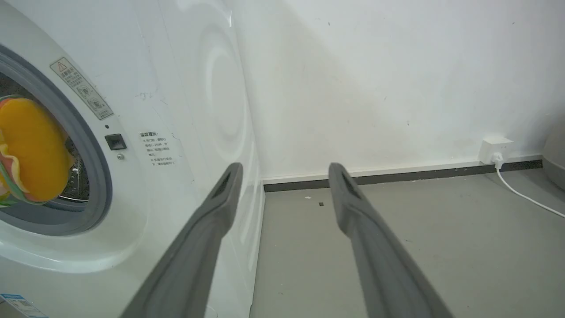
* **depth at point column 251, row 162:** 69.0 cm
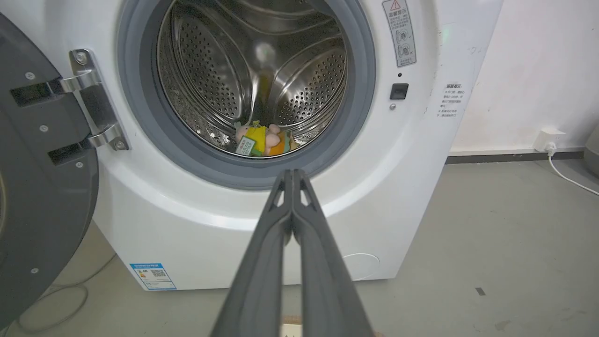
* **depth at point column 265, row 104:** 59.5 cm
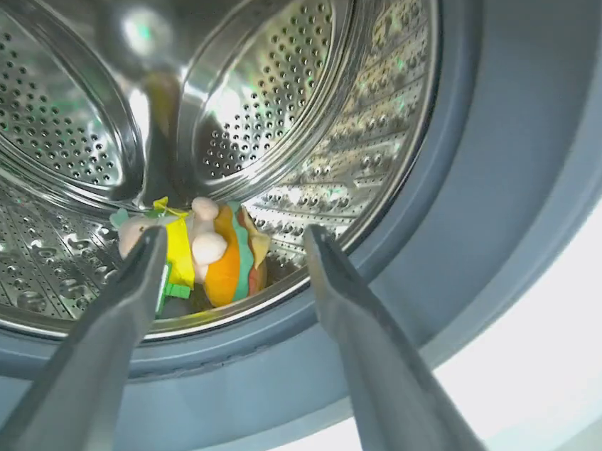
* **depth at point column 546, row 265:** 16.6 cm
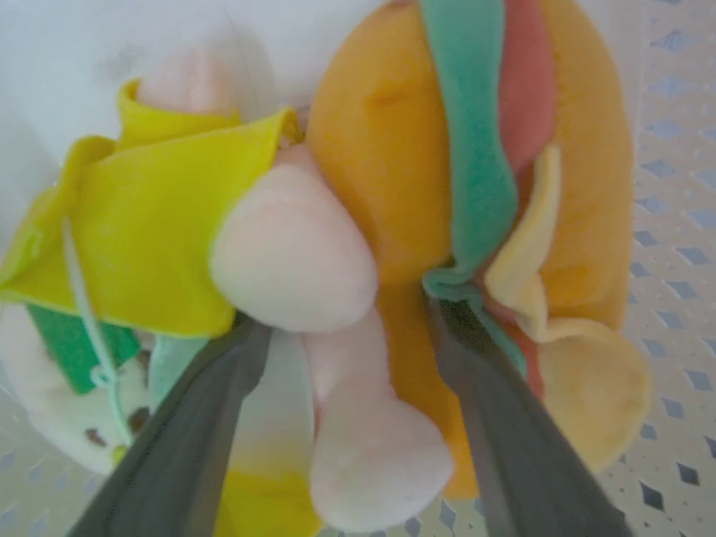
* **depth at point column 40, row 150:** 12.6 cm
